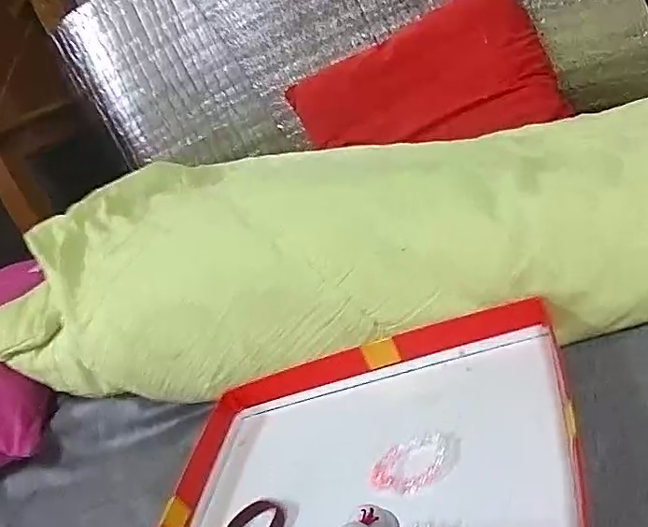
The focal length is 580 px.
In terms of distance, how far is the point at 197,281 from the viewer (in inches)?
18.24

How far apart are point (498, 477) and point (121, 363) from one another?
35.1cm

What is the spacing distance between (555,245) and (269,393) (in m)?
0.249

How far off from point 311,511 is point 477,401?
0.126m

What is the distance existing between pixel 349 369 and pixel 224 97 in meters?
0.748

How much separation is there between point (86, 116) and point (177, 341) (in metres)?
0.810

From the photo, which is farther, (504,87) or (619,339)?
(504,87)

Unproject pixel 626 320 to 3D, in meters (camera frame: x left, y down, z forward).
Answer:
(-0.202, 0.029, 0.347)

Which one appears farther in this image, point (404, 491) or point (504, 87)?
point (504, 87)

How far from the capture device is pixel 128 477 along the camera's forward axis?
50.1 centimetres

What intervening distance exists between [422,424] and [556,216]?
0.545 feet

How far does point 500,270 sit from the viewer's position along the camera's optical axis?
37.7cm

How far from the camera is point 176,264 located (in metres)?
0.479

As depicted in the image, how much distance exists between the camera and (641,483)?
0.793 ft

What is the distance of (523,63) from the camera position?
800 millimetres

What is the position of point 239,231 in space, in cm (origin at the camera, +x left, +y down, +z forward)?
(6.8, -2.7, 46.2)

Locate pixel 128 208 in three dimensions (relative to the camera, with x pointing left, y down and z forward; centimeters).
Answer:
(21.9, -7.0, 62.6)

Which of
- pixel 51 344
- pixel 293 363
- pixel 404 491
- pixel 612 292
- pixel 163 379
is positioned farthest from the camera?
pixel 51 344

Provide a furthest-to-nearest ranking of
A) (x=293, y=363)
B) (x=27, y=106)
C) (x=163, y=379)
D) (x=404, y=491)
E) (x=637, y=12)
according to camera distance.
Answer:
1. (x=27, y=106)
2. (x=637, y=12)
3. (x=163, y=379)
4. (x=293, y=363)
5. (x=404, y=491)

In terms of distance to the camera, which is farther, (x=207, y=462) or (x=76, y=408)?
(x=76, y=408)

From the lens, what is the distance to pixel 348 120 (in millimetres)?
929

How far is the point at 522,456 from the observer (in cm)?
28.8

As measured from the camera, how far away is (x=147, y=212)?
23.74 inches
